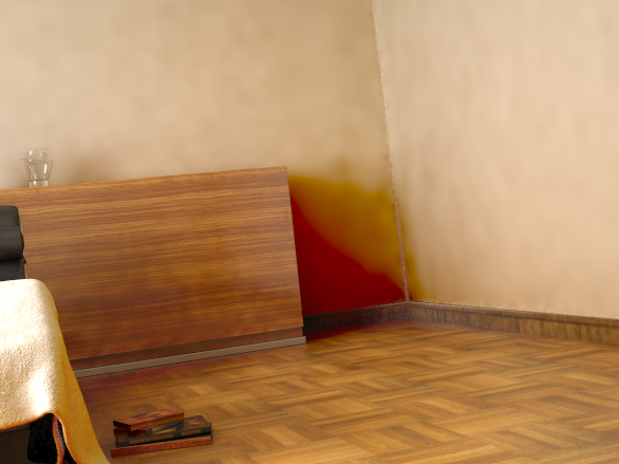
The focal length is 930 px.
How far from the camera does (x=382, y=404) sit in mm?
3010

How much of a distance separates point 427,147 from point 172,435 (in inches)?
106

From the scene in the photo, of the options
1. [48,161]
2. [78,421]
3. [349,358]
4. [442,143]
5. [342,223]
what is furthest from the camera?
[342,223]

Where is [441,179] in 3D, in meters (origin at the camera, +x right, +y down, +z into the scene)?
(0.69, -0.28, 4.89)

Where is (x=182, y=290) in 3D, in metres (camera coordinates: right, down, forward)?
(-0.62, 0.28, 4.57)

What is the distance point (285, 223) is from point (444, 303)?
972 mm

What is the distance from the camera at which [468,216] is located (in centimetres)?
466

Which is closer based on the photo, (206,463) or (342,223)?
(206,463)

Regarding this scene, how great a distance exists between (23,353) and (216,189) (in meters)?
2.37

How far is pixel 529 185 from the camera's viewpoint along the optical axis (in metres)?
4.12

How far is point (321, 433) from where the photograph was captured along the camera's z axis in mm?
2684

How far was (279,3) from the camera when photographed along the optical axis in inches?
206

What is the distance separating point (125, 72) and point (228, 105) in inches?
23.3

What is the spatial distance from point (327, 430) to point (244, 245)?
206cm

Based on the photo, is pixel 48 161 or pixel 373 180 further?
pixel 373 180

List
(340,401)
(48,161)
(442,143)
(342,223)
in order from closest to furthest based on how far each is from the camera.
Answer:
(340,401) < (48,161) < (442,143) < (342,223)

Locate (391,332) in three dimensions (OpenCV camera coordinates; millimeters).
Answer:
(417, 506, 4854)

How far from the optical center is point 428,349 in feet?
13.5

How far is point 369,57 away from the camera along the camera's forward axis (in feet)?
17.8

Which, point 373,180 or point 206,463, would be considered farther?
point 373,180

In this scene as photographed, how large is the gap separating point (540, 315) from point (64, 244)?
2.19 meters

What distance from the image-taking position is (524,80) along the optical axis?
13.3 feet

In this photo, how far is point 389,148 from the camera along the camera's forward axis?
5.44m
